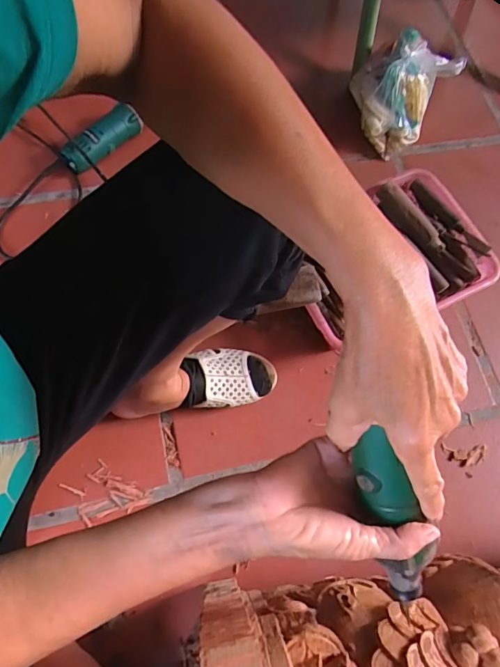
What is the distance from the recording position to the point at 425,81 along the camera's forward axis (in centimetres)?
79.0

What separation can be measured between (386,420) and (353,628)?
24.2cm

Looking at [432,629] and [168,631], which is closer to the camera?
[432,629]

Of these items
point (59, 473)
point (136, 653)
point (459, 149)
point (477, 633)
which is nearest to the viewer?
point (477, 633)

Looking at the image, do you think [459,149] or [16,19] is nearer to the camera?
[16,19]

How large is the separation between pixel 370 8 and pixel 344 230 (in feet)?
2.822

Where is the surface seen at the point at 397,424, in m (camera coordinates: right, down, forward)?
(0.085, 0.052, 0.251)

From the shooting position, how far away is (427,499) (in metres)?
0.283

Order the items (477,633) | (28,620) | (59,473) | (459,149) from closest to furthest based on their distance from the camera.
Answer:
1. (28,620)
2. (477,633)
3. (59,473)
4. (459,149)

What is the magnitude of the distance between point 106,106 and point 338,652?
828mm

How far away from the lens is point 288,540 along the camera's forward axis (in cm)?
28.7

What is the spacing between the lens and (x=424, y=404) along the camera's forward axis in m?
0.244

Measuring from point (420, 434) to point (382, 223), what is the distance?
0.121 m

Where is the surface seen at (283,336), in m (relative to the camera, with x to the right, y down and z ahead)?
(0.055, 0.005, 0.722)

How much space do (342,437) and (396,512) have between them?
2.66 inches

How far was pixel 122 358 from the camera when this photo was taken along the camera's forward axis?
15.41 inches

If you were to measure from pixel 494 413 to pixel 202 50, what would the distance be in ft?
2.211

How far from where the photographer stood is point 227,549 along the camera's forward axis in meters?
0.293

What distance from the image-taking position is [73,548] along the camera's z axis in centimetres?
30.2

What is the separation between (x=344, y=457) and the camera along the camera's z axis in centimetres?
34.2

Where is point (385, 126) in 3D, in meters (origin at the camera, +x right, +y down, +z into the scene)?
(0.255, -0.389, 0.822)

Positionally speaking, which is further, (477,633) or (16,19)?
(477,633)

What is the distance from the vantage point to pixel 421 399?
24.3 centimetres
